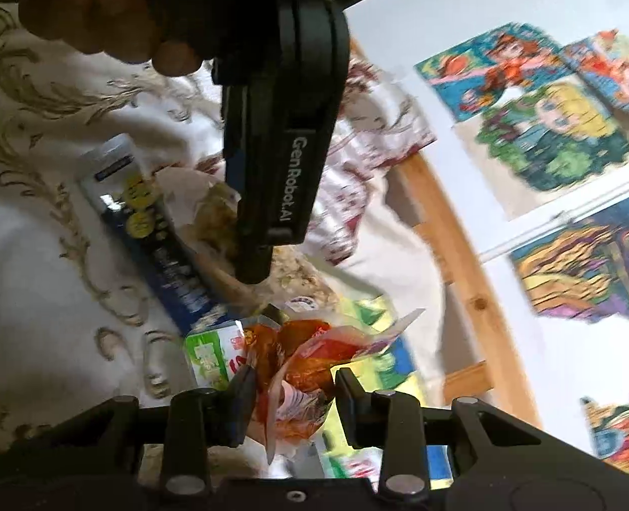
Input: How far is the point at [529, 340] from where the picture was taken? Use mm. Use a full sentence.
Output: The point at [529, 340] has a depth from the camera of 548mm.
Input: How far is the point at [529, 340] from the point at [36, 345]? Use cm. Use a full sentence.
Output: The 3D distance between the point at [529, 340] and the point at [36, 345] comes to 65.0cm.
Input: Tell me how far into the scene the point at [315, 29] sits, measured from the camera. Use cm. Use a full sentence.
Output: In camera coordinates, the point at [315, 29] has a depth of 8.2cm.
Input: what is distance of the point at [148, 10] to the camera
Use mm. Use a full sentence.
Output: The camera sees the point at [148, 10] at a depth of 89mm.
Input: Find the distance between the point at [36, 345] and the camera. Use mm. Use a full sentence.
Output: The distance from the camera to the point at [36, 345] is 127mm.
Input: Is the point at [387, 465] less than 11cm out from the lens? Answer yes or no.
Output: yes
